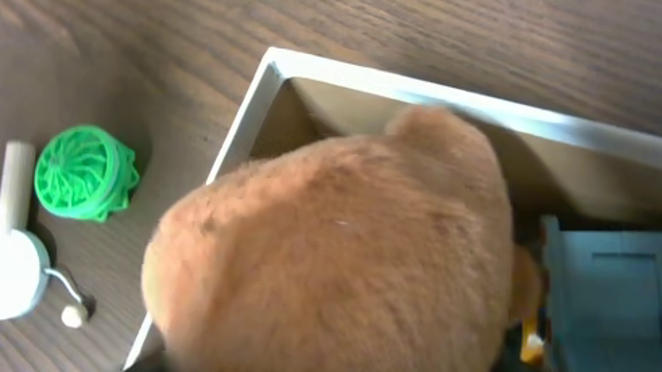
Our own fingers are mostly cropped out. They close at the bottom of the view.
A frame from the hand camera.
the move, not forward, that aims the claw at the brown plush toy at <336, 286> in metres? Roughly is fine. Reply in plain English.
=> Needs 0.00 meters right and 0.03 meters up to point at the brown plush toy at <336, 286>.
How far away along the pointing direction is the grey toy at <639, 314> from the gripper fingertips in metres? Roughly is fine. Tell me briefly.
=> Roughly 0.03 meters.
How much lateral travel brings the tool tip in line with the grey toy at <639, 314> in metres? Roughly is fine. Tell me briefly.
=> Just about 0.09 meters right.
